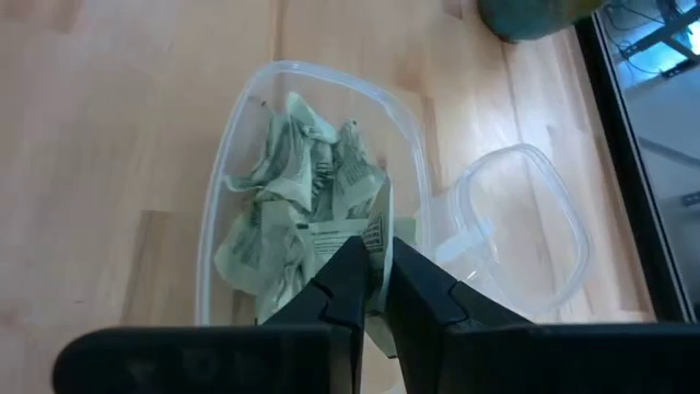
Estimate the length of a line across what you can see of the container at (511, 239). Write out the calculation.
Actual size ≈ 12.5 cm
Edge pixels: (461, 176), (569, 297)
Apparent size = √((569 - 461)² + (297 - 176)²) = 162 px
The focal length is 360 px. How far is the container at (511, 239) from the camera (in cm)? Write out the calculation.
Depth = focal length · actual size / apparent size = 360 · 12.5 / 162 = 27.8 cm
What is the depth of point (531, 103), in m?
0.327
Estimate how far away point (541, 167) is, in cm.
30.3
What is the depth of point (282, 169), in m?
0.161
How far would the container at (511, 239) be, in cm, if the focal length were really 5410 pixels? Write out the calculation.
Depth = focal length · actual size / apparent size = 5410 · 12.5 / 162 = 417.4 cm
